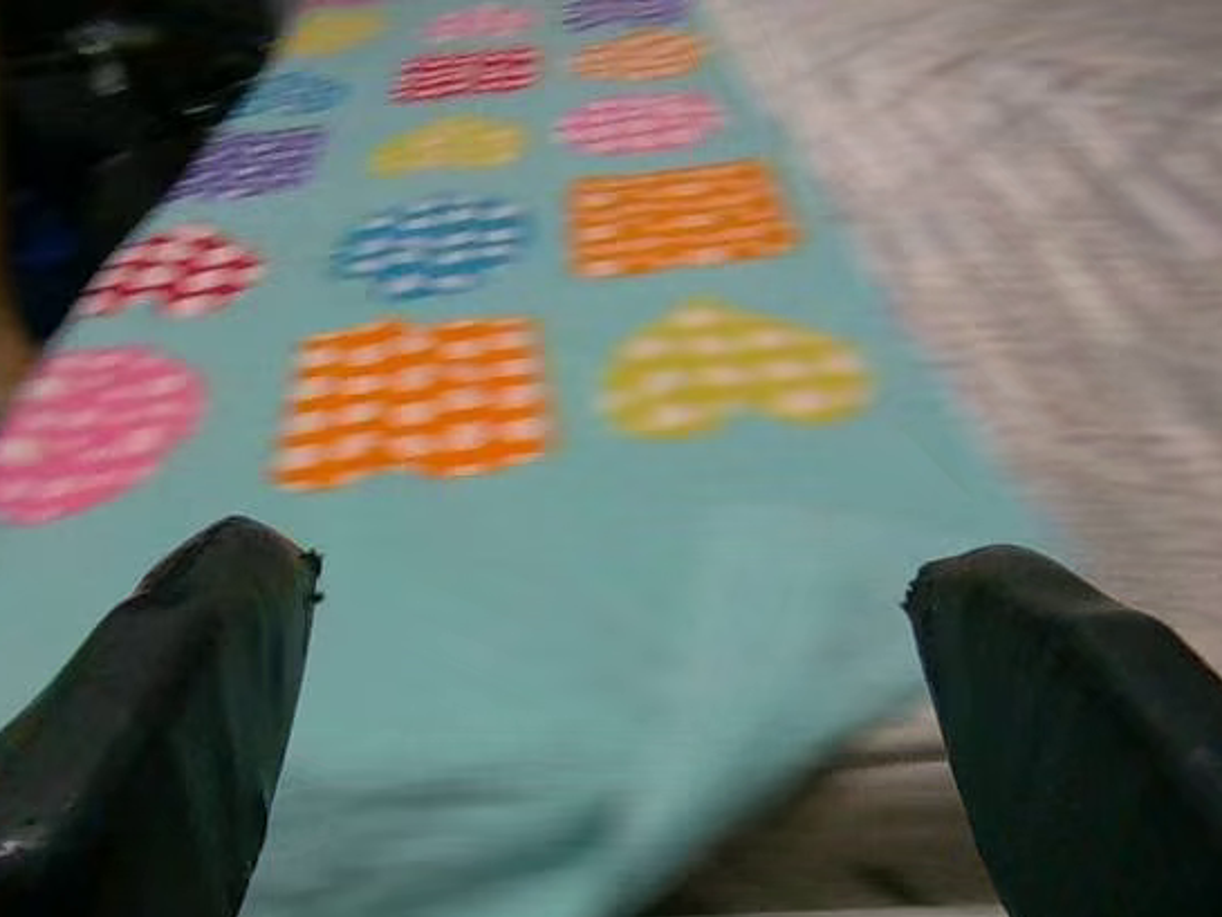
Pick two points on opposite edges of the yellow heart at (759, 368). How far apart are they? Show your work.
Real span ~ 12.6 cm
Endpoints: (608, 368), (864, 368)
Span in pixels = 864 - 608 = 256 px
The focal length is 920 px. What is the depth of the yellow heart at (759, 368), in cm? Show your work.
Depth = focal length * real span / span in pixels = 920 * 12.6 / 256 = 45.3 cm
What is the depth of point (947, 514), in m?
0.371
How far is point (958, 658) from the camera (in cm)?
9.4
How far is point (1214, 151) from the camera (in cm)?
59.2
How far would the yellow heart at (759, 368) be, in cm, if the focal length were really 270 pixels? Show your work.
Depth = focal length * real span / span in pixels = 270 * 12.6 / 256 = 13.3 cm
